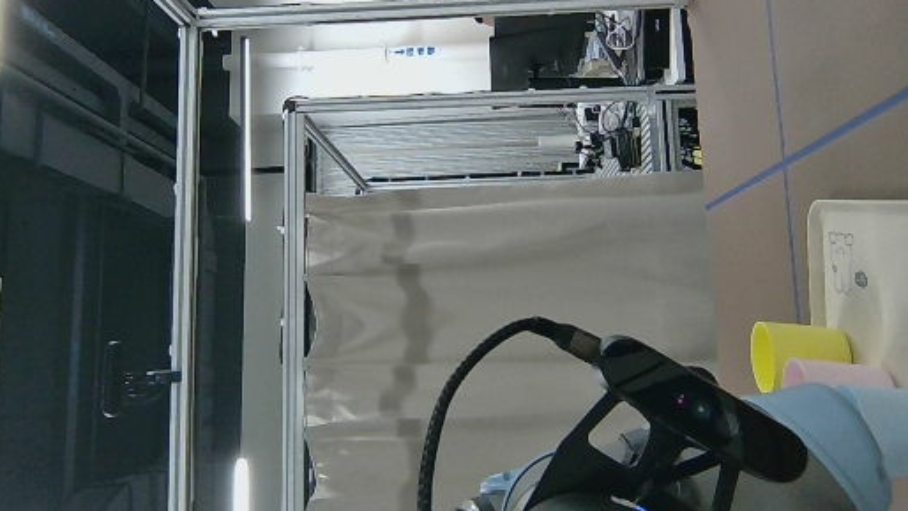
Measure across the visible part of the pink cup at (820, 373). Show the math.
Actual size ≈ 9.3 cm
Endpoints: (785, 373), (885, 373)
Apparent size = 885 − 785 = 100 px
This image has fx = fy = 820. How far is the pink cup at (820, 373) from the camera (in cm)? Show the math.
Depth = focal length × actual size / apparent size = 820 × 9.3 / 100 = 76.3 cm
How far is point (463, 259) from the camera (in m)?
2.032
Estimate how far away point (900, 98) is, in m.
0.723
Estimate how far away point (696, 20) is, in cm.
143.1
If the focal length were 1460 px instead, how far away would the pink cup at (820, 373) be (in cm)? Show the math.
Depth = focal length × actual size / apparent size = 1460 × 9.3 / 100 = 135.8 cm
